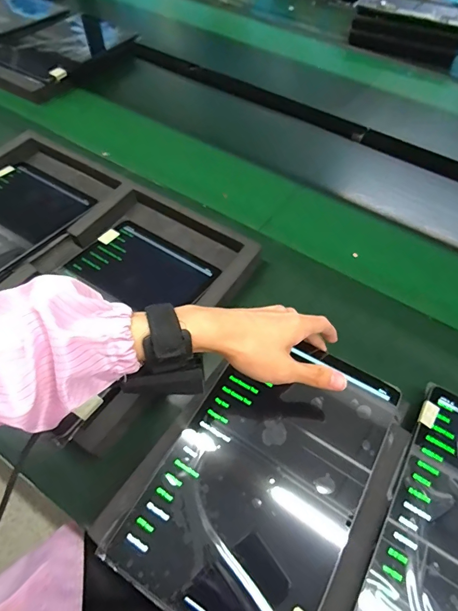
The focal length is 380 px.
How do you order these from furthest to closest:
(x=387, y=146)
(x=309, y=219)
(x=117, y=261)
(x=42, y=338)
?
(x=387, y=146) > (x=309, y=219) > (x=117, y=261) > (x=42, y=338)

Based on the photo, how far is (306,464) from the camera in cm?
33.8

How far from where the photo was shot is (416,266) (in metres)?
0.525

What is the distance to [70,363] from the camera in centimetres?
25.2

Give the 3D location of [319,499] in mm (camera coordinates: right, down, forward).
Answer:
(78, 168, 324)

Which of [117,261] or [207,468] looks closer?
[207,468]

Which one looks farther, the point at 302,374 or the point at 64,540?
the point at 64,540

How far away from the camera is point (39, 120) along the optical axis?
2.318 ft

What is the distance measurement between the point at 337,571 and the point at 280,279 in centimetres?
31.1

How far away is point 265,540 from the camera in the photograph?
312mm

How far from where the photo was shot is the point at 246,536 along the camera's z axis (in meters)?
0.314

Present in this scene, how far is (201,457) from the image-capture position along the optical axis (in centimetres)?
34.8

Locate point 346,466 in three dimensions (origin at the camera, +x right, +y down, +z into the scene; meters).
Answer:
(0.105, 0.144, 0.335)

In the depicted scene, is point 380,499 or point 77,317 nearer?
point 77,317

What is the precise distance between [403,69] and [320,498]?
0.898 m

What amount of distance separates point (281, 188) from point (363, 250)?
16.9cm

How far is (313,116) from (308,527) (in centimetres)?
66.9

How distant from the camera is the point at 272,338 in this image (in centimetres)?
31.3

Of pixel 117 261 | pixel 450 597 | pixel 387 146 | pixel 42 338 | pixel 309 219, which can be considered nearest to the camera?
pixel 42 338

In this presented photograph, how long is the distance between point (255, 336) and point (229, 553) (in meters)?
0.177

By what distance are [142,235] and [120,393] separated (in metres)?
0.224

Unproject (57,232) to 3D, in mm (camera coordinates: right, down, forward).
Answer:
(-223, -96, 515)

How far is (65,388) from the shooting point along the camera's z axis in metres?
0.260
